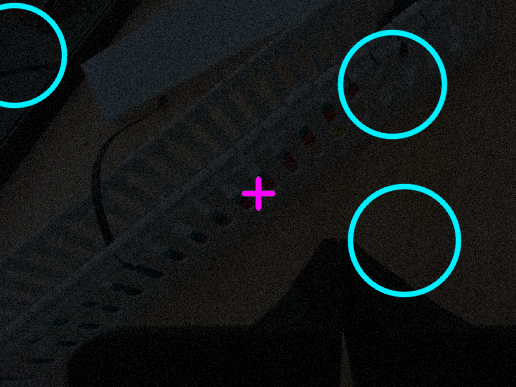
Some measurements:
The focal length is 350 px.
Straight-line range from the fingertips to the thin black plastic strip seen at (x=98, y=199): 5.3 inches.
